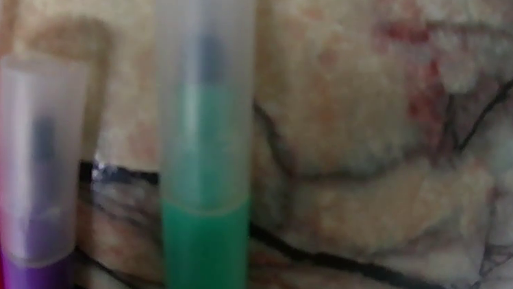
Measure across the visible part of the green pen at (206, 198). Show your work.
True size ≈ 1.4 cm
Opposite edges: (160, 197), (249, 199)
Size in pixels = sqrt((249 - 160)^2 + (199 - 197)^2) = 89 px
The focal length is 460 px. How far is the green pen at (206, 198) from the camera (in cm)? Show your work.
Distance from the camera = focal length * true size / size in pixels = 460 * 1.4 / 89 = 7.2 cm
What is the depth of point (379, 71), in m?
0.08
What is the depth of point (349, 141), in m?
0.08
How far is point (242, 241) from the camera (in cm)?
7.4
